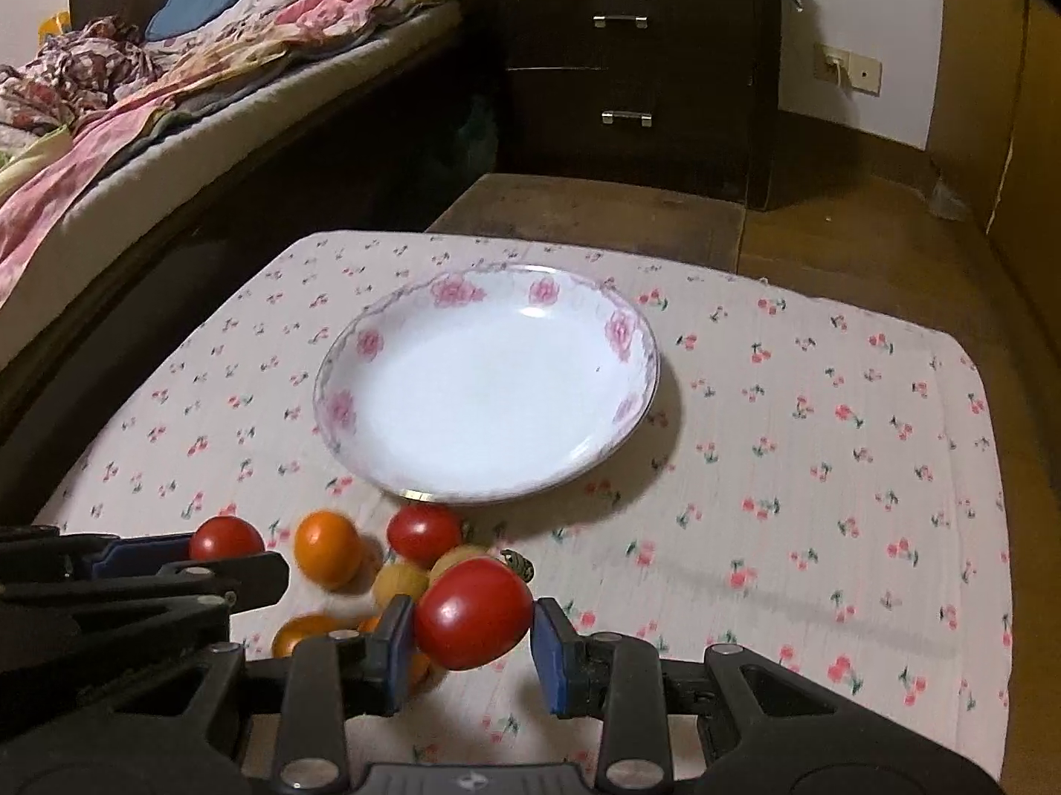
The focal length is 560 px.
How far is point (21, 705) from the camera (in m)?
0.063
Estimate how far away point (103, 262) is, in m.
0.359
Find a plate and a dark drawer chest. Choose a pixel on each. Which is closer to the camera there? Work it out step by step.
Plate: at (348, 367), depth ≈ 31.7 cm
Dark drawer chest: at (638, 77), depth ≈ 75.8 cm
Compare the depths: 31.7 < 75.8
Closer: plate
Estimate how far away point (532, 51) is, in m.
0.782
